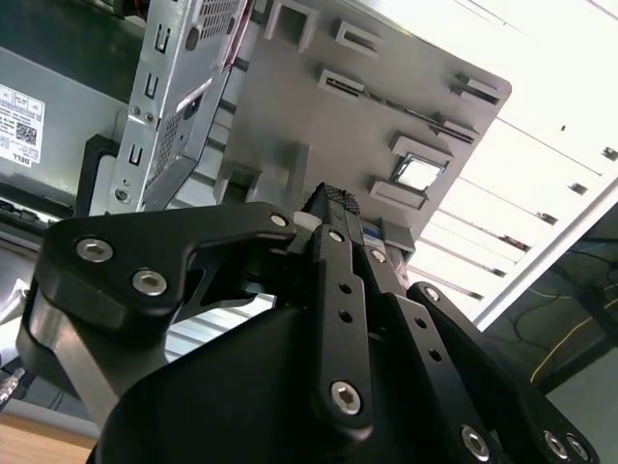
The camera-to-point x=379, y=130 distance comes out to 13.7 in.
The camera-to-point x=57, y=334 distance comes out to 2.9 in.
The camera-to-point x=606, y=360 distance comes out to 64.2 in.
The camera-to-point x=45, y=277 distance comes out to 2.8 in.
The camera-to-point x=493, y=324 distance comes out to 63.2 in.
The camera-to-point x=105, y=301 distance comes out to 2.6 in.
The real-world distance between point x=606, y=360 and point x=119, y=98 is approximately 82.5 in.
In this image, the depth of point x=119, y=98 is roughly 7.7 in.
